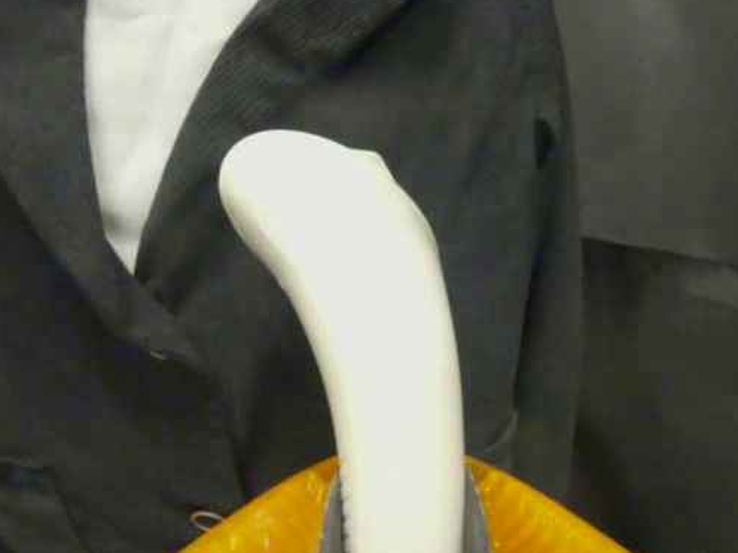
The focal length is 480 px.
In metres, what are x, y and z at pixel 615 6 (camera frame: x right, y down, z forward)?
(0.285, -0.374, 0.426)

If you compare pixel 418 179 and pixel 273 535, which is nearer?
pixel 273 535

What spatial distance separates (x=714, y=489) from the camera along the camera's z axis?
37.6 centimetres

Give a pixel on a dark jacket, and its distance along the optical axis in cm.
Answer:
[43,326], 16.6 cm

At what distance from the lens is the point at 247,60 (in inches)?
6.08

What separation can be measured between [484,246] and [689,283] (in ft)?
1.12

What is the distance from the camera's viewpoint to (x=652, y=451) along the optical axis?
462 mm

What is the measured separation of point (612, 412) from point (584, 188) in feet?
1.05

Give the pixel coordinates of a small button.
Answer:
(204,519)

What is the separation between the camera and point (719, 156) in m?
0.35

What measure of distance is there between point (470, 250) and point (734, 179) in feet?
1.12

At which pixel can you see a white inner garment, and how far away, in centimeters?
(162, 72), 16.6 centimeters

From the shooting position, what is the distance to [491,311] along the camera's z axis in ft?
0.71

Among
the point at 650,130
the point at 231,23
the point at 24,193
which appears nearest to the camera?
the point at 24,193

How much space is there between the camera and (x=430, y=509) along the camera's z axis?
100 millimetres

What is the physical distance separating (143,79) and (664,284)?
0.50 meters

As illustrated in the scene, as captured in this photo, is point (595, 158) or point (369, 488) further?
point (595, 158)

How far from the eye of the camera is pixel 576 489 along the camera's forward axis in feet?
1.91

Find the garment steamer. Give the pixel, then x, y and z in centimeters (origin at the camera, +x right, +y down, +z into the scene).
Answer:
(378, 356), at (0.2, 2.1, 11.2)

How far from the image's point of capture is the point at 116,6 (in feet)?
0.51

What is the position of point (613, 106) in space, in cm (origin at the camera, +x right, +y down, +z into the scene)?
(27.4, -22.4, 46.1)
